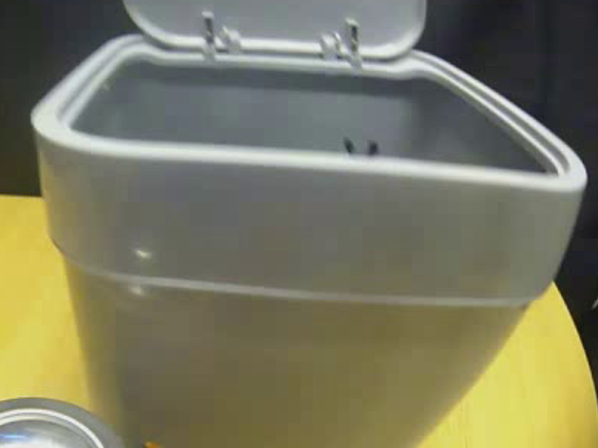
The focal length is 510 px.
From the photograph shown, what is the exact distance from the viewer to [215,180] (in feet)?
0.394

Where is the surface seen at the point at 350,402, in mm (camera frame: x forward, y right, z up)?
(181, 26, -74)

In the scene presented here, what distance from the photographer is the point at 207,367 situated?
0.533 ft

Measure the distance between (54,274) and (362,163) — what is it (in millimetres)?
431

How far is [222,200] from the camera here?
0.123 metres

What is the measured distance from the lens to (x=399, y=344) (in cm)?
16.1

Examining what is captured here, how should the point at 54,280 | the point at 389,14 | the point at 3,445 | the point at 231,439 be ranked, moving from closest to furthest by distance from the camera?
1. the point at 3,445
2. the point at 231,439
3. the point at 389,14
4. the point at 54,280

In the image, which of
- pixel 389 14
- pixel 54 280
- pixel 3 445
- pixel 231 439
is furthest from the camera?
pixel 54 280

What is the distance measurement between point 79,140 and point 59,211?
29 mm

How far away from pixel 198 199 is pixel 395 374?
104 millimetres

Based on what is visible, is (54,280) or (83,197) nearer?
(83,197)

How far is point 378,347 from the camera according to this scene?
0.160 m

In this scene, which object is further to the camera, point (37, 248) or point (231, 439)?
point (37, 248)

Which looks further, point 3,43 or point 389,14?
point 3,43

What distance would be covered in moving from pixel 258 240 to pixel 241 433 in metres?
0.115

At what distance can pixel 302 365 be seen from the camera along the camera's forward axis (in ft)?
0.537

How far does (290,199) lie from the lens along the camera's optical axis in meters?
0.125

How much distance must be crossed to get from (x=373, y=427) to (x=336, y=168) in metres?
0.134

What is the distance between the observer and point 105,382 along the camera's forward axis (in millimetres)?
179

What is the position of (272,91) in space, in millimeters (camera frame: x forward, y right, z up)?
(289, -11, 87)

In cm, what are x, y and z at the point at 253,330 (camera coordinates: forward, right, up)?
(15.1, -1.3, -3.7)

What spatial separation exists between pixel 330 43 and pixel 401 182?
0.188m

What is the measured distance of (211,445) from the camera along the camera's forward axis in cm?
20.4
